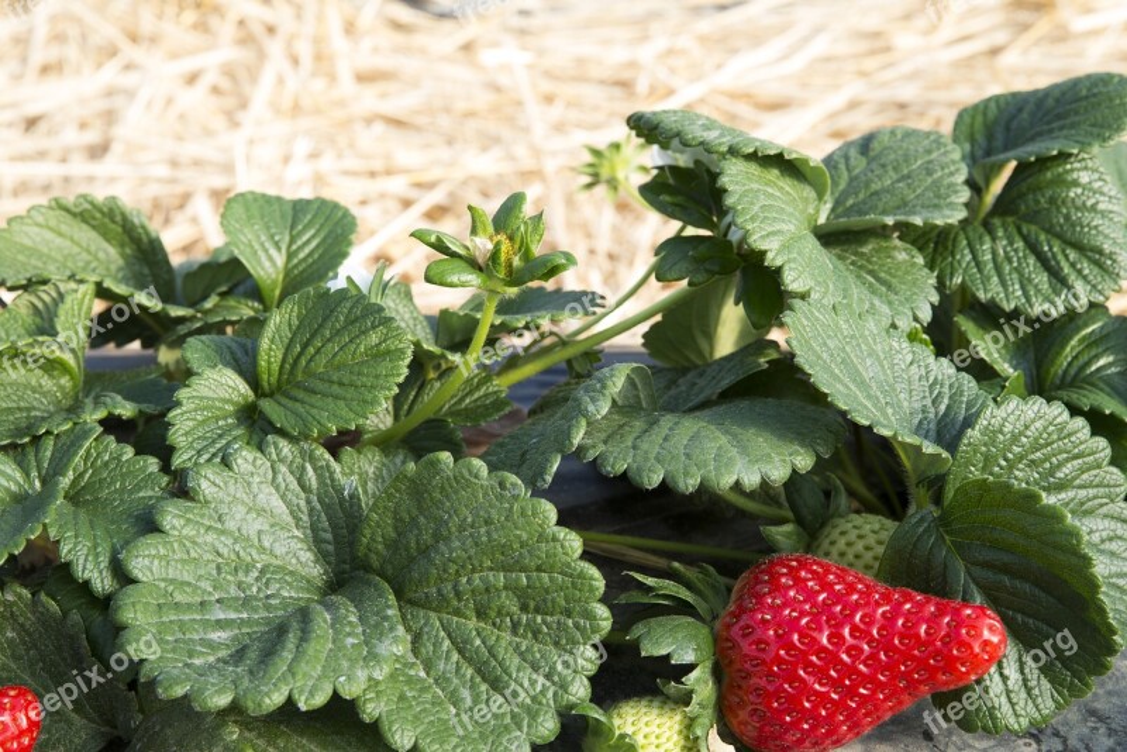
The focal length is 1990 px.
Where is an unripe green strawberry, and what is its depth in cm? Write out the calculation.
Pixel: (854, 541)
Endpoints: (810, 548), (891, 535)
Size in the image = sqrt((891 - 810)**2 + (548 - 535)**2) = 82 px
Real size ~ 1.8 cm
Depth = focal length * real size / size in the image = 1990 * 1.8 / 82 = 43.7 cm
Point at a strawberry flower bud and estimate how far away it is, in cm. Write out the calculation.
Pixel: (495, 251)
Endpoints: (413, 237), (572, 255)
Size in the image = sqrt((572 - 413)**2 + (255 - 237)**2) = 160 px
Real size ~ 3.2 cm
Depth = focal length * real size / size in the image = 1990 * 3.2 / 160 = 39.8 cm
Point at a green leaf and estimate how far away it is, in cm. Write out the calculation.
Pixel: (667, 438)
Endpoints: (497, 441), (838, 441)
Size in the image = 838 - 497 = 341 px
Real size ~ 7.1 cm
Depth = focal length * real size / size in the image = 1990 * 7.1 / 341 = 41.4 cm
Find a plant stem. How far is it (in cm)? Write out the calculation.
Pixel: (590, 340)
Endpoints: (497, 382), (702, 287)
Size in the image = sqrt((702 - 497)**2 + (382 - 287)**2) = 226 px
Real size ~ 5.4 cm
Depth = focal length * real size / size in the image = 1990 * 5.4 / 226 = 47.5 cm
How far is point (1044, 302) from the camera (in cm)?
47.8
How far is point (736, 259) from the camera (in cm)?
46.3
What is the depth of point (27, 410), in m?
0.444
